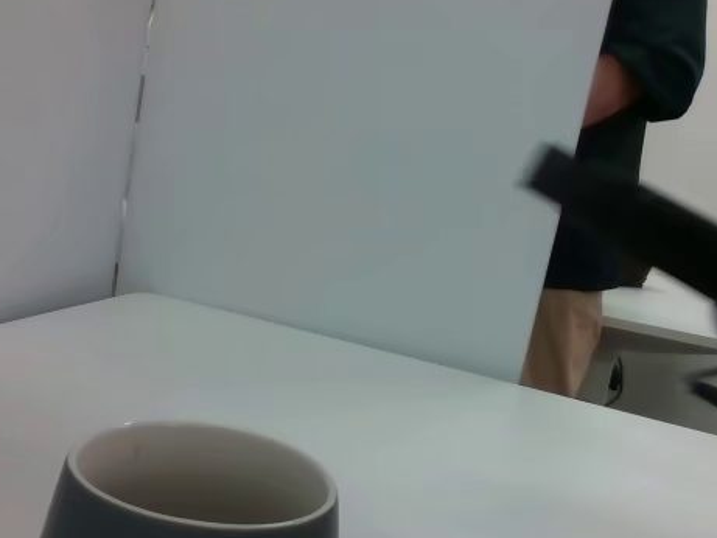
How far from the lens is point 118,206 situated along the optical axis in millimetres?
865

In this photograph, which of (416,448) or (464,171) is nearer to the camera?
(416,448)

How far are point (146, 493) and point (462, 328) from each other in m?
0.553

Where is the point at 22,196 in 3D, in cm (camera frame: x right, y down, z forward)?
(-25.4, -5.5, 71.2)

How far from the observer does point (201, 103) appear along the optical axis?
853 mm

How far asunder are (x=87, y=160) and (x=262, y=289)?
0.627 ft

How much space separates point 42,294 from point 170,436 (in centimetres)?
50.9

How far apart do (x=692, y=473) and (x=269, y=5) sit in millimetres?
506

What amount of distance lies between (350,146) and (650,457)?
35.3 centimetres

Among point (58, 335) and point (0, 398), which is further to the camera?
point (58, 335)

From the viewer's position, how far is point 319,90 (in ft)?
2.714

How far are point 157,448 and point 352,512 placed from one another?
0.203 meters

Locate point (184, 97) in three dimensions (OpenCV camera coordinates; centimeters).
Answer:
(-15.7, -15.5, 85.6)

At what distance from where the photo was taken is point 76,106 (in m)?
0.759

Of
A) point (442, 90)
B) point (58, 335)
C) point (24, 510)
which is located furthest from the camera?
point (442, 90)

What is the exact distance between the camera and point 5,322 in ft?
2.388

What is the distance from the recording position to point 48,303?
785mm

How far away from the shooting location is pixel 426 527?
48.1 cm

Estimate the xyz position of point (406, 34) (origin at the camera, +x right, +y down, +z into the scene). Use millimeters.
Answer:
(40, -195, 804)

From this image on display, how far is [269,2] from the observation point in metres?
0.827

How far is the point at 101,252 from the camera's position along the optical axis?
2.803 ft

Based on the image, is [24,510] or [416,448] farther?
[416,448]

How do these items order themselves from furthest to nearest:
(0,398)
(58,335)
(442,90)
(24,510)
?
1. (442,90)
2. (58,335)
3. (0,398)
4. (24,510)
